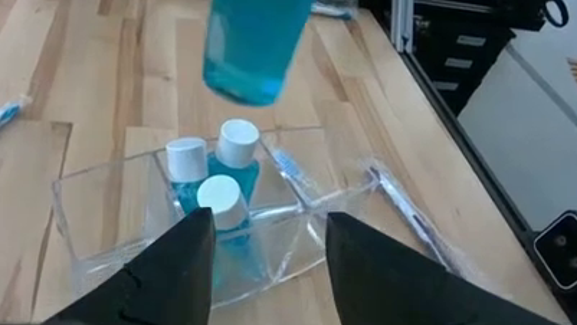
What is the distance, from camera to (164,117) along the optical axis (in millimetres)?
401

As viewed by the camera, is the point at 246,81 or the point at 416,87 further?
the point at 416,87

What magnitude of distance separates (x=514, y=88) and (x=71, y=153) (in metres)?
2.368

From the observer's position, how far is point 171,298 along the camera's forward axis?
0.065 meters

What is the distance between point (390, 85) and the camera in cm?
53.3

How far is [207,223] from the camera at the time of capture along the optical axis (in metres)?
0.097

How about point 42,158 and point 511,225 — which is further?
point 511,225

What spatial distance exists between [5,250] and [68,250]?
0.038m

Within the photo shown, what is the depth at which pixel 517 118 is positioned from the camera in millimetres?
2145

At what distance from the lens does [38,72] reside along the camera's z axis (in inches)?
15.66

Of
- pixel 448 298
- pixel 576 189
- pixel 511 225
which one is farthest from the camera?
pixel 576 189

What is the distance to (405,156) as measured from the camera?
1.473 ft

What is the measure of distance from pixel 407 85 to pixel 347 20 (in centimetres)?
14.2

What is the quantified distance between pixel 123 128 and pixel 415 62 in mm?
366

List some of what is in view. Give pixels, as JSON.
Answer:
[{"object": "clear cup", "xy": [245, 262]}]

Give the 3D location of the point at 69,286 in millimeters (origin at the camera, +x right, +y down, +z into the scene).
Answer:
(-133, 76, 270)

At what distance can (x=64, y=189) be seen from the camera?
1.045 ft

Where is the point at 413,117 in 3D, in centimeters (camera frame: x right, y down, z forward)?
(12.6, -4.7, 49.9)
